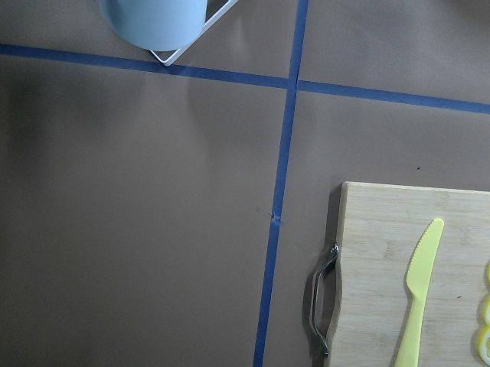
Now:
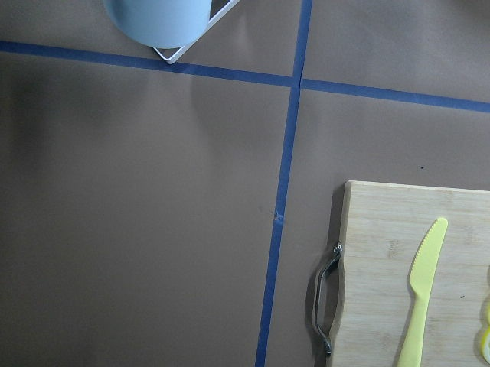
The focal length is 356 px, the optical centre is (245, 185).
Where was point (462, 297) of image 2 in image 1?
[459, 297]
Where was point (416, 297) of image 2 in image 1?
[413, 297]
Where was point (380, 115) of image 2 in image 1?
[376, 116]
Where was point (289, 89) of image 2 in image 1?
[285, 90]
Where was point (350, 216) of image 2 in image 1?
[346, 217]
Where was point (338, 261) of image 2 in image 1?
[335, 262]
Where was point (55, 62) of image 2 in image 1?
[52, 64]
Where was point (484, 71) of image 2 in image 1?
[479, 72]
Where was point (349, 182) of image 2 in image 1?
[345, 183]
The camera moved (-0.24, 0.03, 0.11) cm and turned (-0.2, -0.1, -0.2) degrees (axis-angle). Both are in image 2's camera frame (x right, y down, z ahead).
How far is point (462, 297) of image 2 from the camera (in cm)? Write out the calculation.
Match in image 1: (459, 297)
Lens distortion: small
With the camera's turn undone = (459, 297) rotated by (0.2, 0.1, 0.2) degrees = (459, 296)
Shift in x = 459 − 462 = -3 px, too small to triangulate
Estimated depth ≈ 34.3 cm
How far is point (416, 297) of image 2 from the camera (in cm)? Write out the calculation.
Match in image 1: (413, 297)
Lens distortion: small
With the camera's turn undone = (413, 297) rotated by (0.2, 0.1, 0.2) degrees = (413, 296)
Shift in x = 413 − 416 = -3 px, too small to triangulate
Estimated depth ≈ 34.0 cm
